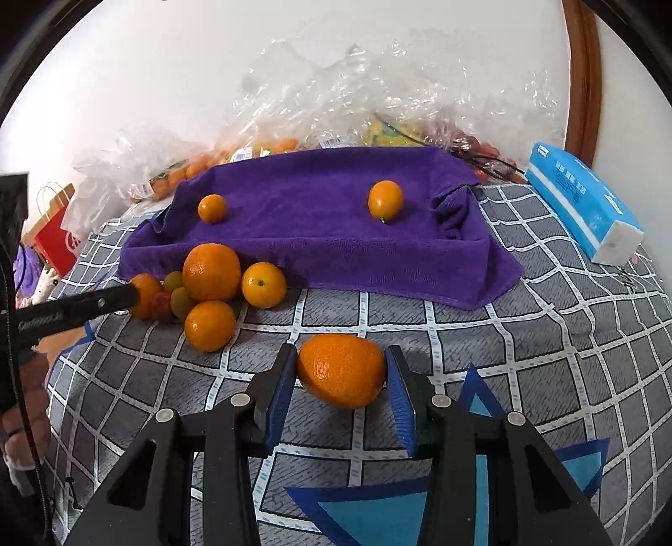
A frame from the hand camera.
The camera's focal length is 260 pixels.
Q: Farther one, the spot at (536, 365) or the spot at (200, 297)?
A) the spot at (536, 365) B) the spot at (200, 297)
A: B) the spot at (200, 297)
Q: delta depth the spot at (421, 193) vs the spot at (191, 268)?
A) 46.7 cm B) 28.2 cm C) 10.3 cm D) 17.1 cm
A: C) 10.3 cm
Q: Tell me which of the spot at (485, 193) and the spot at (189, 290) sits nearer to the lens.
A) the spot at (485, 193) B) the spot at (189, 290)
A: B) the spot at (189, 290)
